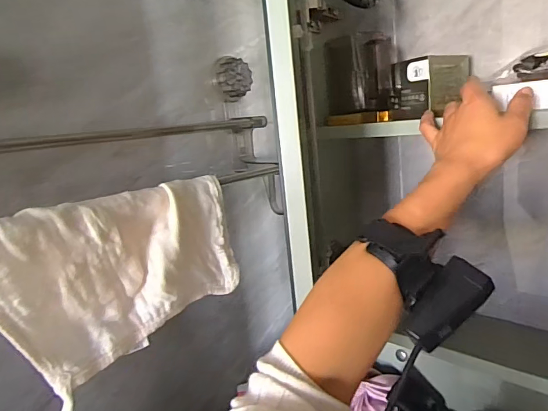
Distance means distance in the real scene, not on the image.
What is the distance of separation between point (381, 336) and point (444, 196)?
0.120 meters

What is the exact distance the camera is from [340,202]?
63.5cm

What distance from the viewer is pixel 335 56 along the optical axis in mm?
554

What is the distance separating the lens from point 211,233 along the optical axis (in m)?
0.386

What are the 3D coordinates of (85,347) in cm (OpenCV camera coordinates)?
(-14.3, 10.7, 31.5)

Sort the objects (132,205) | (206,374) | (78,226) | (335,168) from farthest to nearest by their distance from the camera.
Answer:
(335,168)
(206,374)
(132,205)
(78,226)

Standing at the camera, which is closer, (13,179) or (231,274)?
(13,179)

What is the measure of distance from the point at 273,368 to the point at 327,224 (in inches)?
14.85

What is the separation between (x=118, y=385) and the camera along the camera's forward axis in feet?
1.489

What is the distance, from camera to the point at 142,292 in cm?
34.5

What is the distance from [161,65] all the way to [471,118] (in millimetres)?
319

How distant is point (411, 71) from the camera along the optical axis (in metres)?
0.476

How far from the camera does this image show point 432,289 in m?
0.304

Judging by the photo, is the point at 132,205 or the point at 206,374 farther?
the point at 206,374

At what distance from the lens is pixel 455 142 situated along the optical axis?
358mm

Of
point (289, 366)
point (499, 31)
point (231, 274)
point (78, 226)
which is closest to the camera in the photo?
point (289, 366)

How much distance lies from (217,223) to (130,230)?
0.275ft

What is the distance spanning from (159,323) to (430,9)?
489 millimetres

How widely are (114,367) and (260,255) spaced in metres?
0.223

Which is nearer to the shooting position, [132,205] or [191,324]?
[132,205]

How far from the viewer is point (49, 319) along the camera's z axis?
0.296m

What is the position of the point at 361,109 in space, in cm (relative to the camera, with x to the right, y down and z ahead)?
(11.8, -12.9, 54.4)

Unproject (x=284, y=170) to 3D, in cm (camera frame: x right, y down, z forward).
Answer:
(0.8, -3.0, 34.8)
